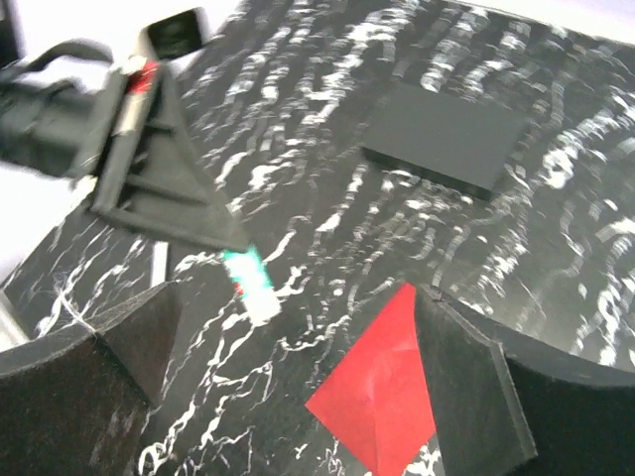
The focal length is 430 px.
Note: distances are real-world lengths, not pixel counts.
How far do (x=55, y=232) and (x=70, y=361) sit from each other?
662mm

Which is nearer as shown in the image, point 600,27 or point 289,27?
point 600,27

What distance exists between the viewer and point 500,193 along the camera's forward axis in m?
0.461

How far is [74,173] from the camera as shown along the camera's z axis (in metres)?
0.230

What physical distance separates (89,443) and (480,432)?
83 millimetres

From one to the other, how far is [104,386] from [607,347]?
0.420 m

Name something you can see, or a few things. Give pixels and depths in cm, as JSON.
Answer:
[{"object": "envelope", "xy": [382, 392], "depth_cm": 41.5}, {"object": "black block", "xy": [444, 137], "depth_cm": 48.0}, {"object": "stick", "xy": [250, 286], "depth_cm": 25.9}]

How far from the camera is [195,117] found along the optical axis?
64.9 centimetres

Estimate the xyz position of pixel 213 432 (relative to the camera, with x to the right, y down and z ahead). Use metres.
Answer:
(-0.111, 0.207, 0.453)

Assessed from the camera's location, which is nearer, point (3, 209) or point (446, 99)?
point (446, 99)

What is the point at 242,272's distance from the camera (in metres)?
0.260

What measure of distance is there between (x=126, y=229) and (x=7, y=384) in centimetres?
19.6

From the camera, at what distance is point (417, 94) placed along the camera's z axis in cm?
51.5

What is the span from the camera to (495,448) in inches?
3.31

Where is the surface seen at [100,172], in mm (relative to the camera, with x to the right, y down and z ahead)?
(-121, -37, 239)

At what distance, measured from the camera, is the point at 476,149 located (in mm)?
462

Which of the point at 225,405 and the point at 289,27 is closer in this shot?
the point at 225,405

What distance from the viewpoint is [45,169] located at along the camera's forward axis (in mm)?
258
